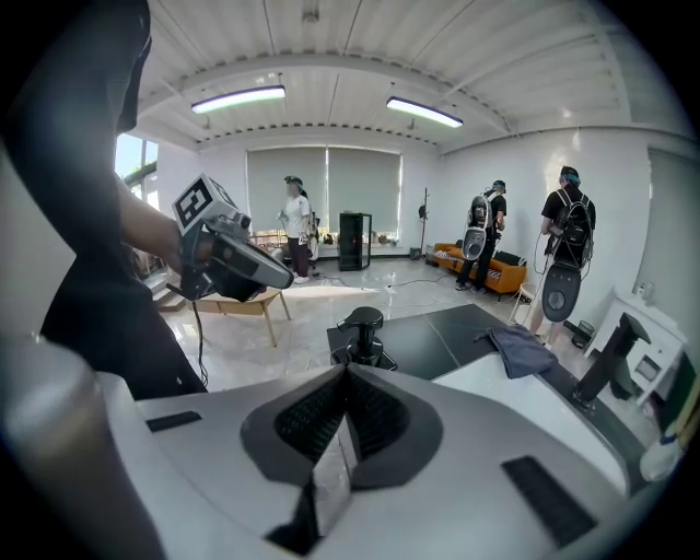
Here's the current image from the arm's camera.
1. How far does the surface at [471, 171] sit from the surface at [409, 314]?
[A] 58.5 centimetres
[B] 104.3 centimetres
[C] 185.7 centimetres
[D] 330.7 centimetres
[D] 330.7 centimetres
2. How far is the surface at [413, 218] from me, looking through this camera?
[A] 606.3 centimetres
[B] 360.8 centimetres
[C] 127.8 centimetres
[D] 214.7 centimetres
[B] 360.8 centimetres
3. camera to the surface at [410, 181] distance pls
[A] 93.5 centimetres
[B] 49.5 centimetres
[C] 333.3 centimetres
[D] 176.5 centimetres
[C] 333.3 centimetres
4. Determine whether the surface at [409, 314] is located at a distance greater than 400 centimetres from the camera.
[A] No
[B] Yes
[A] No
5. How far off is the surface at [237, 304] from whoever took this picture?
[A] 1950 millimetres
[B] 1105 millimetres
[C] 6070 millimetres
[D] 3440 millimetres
[B] 1105 millimetres
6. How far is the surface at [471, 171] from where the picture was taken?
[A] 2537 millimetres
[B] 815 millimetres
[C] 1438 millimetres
[A] 2537 millimetres
